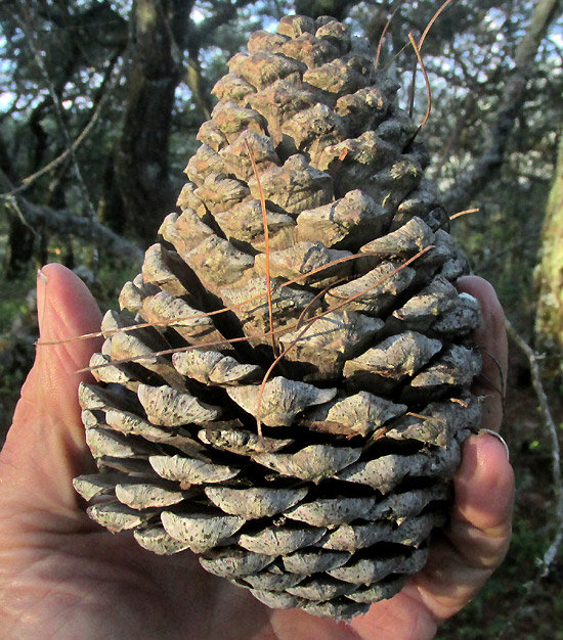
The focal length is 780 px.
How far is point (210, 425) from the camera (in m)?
0.222
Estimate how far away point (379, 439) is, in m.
0.223
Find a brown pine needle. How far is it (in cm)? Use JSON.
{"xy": [204, 313], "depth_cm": 22.5}
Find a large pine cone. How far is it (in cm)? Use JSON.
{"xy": [341, 368], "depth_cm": 22.4}
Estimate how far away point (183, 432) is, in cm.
22.5
